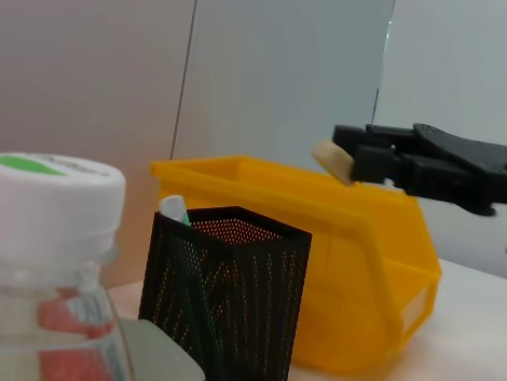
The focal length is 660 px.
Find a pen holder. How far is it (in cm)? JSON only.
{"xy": [223, 281], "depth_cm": 37.0}
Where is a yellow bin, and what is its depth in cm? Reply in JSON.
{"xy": [372, 270], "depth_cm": 45.6}
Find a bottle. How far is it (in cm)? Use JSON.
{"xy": [60, 203], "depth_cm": 13.9}
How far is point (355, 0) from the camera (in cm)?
85.9
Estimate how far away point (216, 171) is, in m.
0.60
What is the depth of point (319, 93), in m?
0.82
